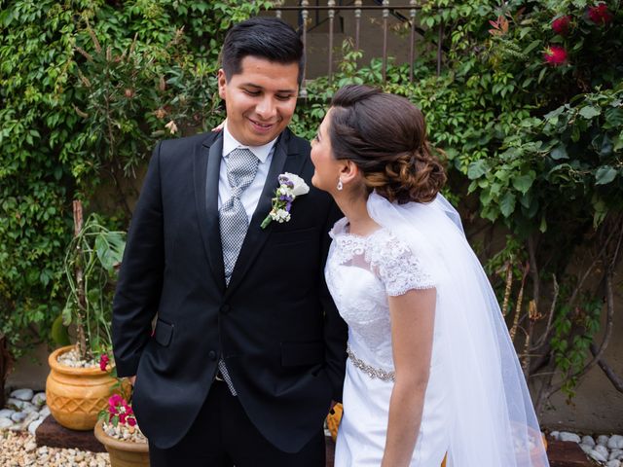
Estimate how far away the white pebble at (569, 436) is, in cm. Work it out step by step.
Edges: (554, 434), (581, 438)
True span ≈ 16.3 cm
Span in pixels = √((581 − 554)² + (438 − 434)²) = 27 px
Focal length ≈ 650 px
Depth = focal length × true span ÷ span in pixels = 650 × 16.3 ÷ 27 = 392.4 cm
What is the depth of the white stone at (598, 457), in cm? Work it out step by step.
Edges: (586, 449), (607, 460)
True span ≈ 13.7 cm
Span in pixels = √((607 − 586)² + (460 − 449)²) = 24 px
Depth = focal length × true span ÷ span in pixels = 650 × 13.7 ÷ 24 = 371.0 cm
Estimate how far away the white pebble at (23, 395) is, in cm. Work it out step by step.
Edges: (10, 393), (33, 395)
True span ≈ 15.9 cm
Span in pixels = √((33 − 10)² + (395 − 393)²) = 23 px
Depth = focal length × true span ÷ span in pixels = 650 × 15.9 ÷ 23 = 449.3 cm
